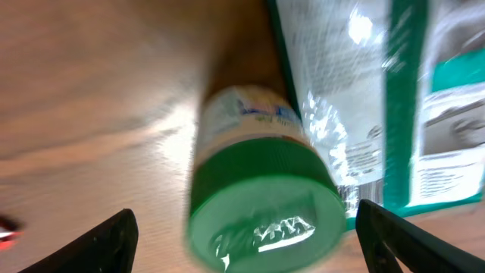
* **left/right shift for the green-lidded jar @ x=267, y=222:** 1.1 cm right
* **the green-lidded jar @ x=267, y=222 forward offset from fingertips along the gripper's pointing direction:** 0.5 cm
